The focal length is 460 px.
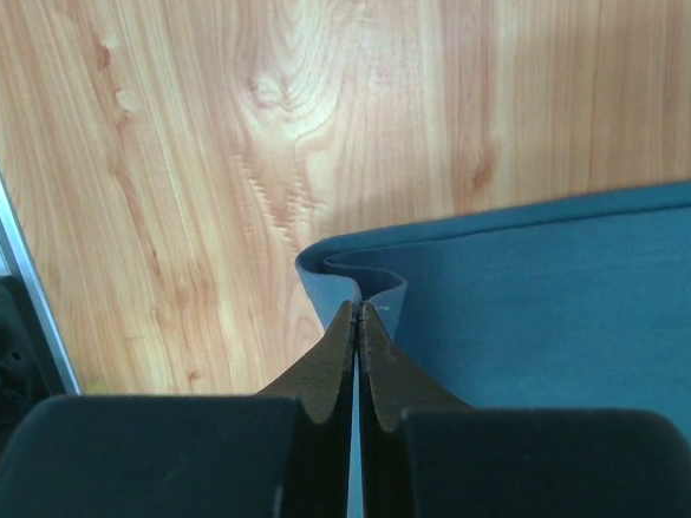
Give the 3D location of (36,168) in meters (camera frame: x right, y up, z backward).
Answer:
(-0.167, 0.049, -0.251)

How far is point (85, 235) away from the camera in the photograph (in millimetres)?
258

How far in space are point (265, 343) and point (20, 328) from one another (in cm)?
15.9

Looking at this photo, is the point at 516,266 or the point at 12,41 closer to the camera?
the point at 516,266

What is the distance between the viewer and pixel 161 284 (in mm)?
256

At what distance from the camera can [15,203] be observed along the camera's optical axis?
263 millimetres

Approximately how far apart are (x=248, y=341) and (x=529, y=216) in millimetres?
158

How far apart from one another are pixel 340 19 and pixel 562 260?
138mm

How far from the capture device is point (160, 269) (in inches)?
9.95

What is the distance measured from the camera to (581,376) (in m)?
0.211

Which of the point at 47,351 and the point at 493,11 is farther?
the point at 47,351

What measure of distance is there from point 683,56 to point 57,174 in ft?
0.955

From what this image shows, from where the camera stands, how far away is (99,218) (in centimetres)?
25.2

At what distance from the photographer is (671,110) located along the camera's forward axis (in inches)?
6.57

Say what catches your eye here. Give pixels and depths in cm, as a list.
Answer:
- metal rail (15,266): 27.8 cm

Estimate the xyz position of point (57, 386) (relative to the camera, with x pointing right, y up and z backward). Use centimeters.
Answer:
(-18.8, -8.3, -30.4)

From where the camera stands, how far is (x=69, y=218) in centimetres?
25.7
